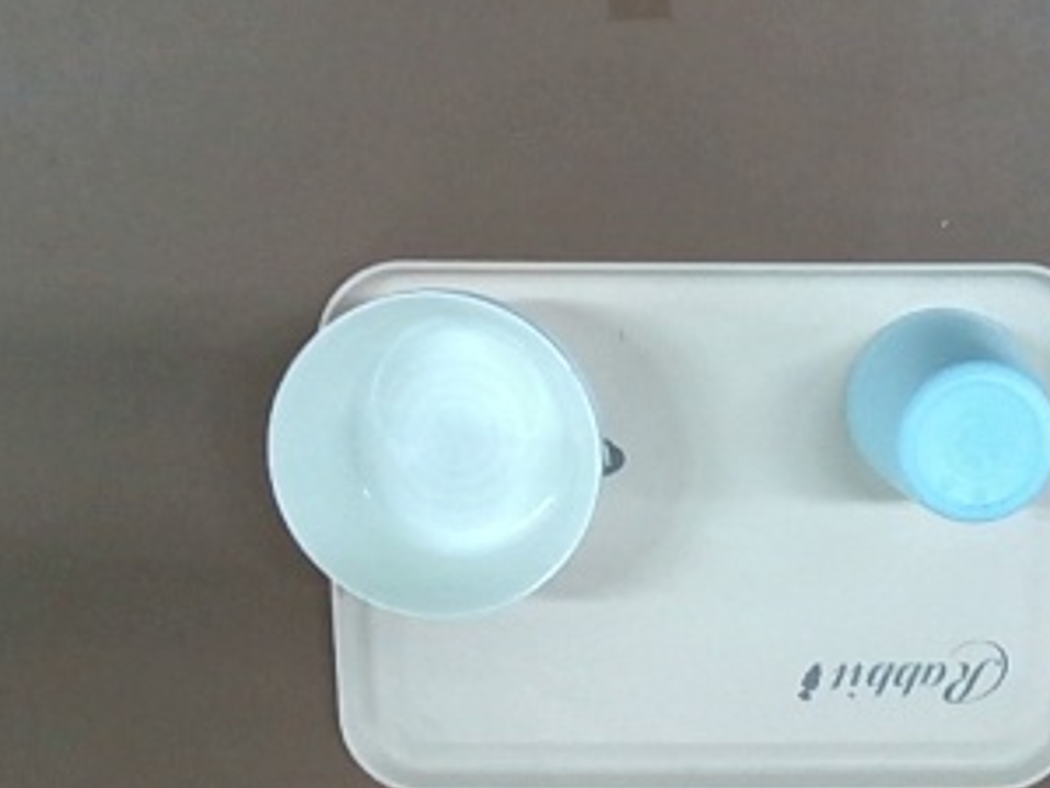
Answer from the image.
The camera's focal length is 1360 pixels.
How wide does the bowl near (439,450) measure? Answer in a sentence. The real-world width of the bowl near (439,450) is close to 0.123 metres.
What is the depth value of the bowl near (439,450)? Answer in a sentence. The range from the camera to the bowl near (439,450) is 0.526 metres.
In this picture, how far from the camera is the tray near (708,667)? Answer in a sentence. In camera coordinates, the tray near (708,667) has a depth of 0.567 metres.
